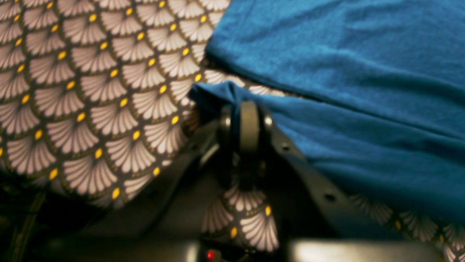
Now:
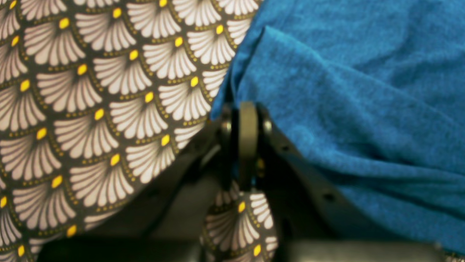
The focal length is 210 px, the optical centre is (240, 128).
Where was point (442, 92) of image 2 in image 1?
[387, 24]
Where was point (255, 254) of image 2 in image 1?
hidden
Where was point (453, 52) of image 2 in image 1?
[391, 0]
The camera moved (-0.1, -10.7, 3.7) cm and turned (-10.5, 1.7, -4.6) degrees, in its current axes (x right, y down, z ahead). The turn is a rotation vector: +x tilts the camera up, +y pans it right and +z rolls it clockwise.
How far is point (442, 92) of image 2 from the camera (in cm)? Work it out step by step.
Match in image 1: (387, 24)
Lens distortion: small
Without the rotation = (387, 24) rotated by (10.5, -1.7, 4.6) degrees = (404, -12)
Parallax in y = -12 - 92 = -104 px
Pixels from centre = -12 - 128 = -140 px
Depth = (focal length * move down - pixels from centre * move ahead) / parallax = (210 * (-10.7) - (-140) * 3.7) / (-104) = (-2247 - (-518)) / (-104) = -1729 / (-104) = 16.6 cm
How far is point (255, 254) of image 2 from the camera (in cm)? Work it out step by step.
Match in image 1: hidden, so can't triangulate
Depth ~ 12.2 cm
